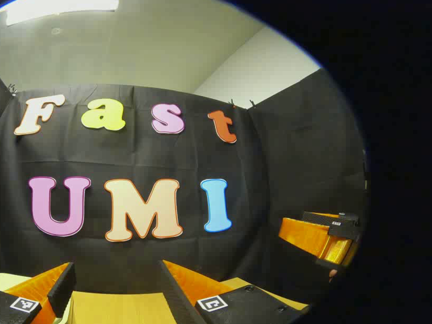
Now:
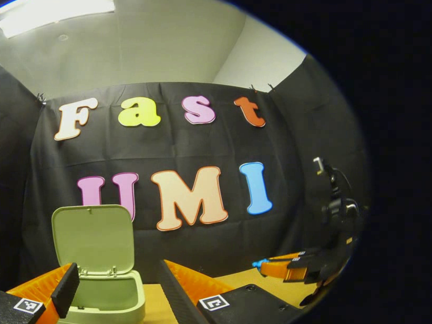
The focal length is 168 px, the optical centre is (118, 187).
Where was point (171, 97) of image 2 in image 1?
[141, 102]
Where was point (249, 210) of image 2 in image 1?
[206, 227]
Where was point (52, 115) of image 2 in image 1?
[18, 108]
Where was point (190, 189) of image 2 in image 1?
[145, 200]
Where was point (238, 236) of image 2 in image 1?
[193, 253]
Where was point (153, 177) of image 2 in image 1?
[107, 184]
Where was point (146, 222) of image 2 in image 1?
[94, 230]
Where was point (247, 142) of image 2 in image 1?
[213, 157]
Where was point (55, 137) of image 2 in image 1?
[15, 131]
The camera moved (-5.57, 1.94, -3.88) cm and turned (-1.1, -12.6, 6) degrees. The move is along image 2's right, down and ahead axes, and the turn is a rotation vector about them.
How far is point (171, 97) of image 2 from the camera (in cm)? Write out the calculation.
Same point in image 1: (141, 102)
Lens distortion: too large to triangulate
Depth by eye ≈ 80.5 cm
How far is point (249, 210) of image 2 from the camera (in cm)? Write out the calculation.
Same point in image 1: (206, 227)
Lens distortion: too large to triangulate
Depth by eye ≈ 62.1 cm
